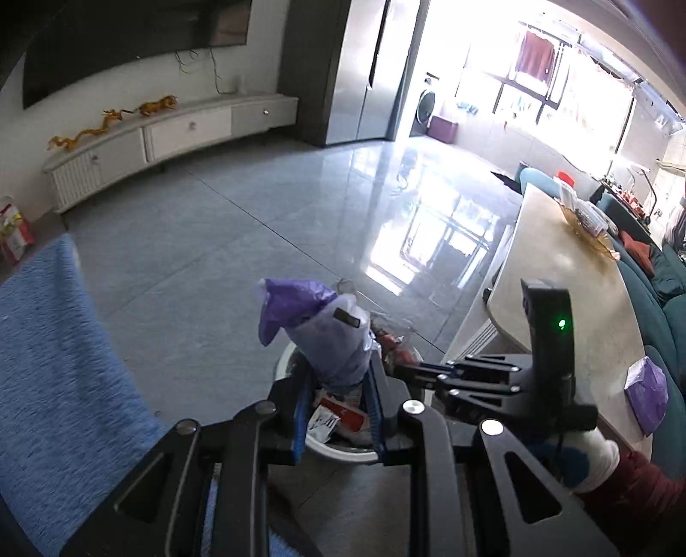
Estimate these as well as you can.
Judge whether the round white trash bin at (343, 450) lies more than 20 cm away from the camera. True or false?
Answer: true
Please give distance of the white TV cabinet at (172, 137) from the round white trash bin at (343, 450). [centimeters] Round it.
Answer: 167 cm
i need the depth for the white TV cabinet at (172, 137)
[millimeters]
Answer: 1112 mm
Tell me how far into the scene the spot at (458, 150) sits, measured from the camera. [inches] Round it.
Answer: 113 in
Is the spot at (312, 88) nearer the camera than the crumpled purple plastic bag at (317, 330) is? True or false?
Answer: false
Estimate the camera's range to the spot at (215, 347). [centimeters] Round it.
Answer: 64 cm
